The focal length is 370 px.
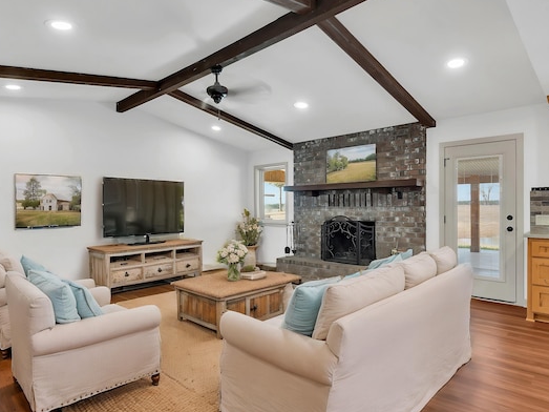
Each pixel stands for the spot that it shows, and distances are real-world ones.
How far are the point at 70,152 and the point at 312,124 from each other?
12.0 ft

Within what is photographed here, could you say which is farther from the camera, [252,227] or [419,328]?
[252,227]

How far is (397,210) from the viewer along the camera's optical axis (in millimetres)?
5484

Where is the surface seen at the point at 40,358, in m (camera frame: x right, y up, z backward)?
(-1.32, -0.86, -2.00)

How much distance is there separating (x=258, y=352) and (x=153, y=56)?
10.6 feet

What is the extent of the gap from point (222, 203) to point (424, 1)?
16.5 ft

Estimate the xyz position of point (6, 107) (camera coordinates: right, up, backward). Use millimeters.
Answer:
(-3445, 1262, -4589)

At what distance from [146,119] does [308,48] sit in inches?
132

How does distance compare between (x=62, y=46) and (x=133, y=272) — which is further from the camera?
(x=133, y=272)

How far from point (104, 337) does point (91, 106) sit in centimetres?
427

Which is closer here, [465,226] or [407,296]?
[407,296]

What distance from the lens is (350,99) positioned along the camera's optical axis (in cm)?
484

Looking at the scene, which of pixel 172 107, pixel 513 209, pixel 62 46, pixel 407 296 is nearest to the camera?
pixel 407 296

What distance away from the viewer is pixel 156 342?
249 centimetres

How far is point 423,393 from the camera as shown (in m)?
2.34

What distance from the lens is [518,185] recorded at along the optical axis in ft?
14.9

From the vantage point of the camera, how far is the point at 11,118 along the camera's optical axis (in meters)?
4.62

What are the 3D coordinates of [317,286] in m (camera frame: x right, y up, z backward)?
(0.24, -0.45, -2.05)

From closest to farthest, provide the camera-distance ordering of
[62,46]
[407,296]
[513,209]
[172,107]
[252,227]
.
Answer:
[407,296] → [62,46] → [513,209] → [172,107] → [252,227]

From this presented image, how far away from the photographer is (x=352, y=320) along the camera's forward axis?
171cm

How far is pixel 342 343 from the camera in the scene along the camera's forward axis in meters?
1.64

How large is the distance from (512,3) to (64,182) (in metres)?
5.34

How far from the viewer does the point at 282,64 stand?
164 inches
